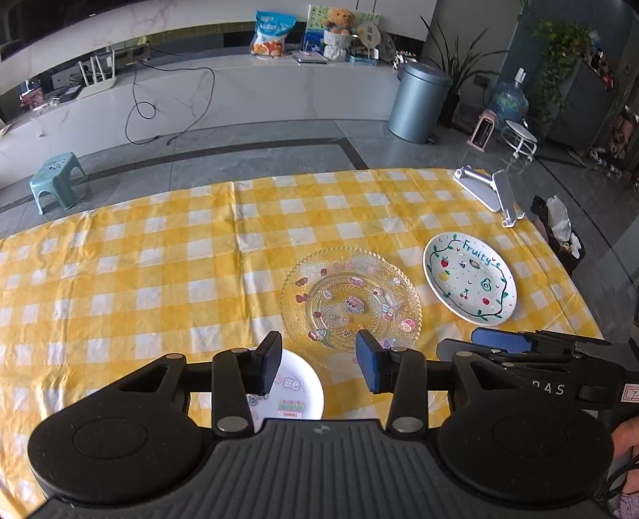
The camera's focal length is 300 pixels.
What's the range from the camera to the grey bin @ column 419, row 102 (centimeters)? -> 118.4 centimetres
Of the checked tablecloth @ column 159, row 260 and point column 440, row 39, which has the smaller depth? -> The checked tablecloth @ column 159, row 260
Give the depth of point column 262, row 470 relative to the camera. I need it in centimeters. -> 4.6 centimetres
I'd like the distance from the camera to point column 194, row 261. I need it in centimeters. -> 31.0 centimetres
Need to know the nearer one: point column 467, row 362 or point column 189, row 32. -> Point column 467, row 362
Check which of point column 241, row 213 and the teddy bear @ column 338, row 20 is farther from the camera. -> The teddy bear @ column 338, row 20
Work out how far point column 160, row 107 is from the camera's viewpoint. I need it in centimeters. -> 101.5 centimetres
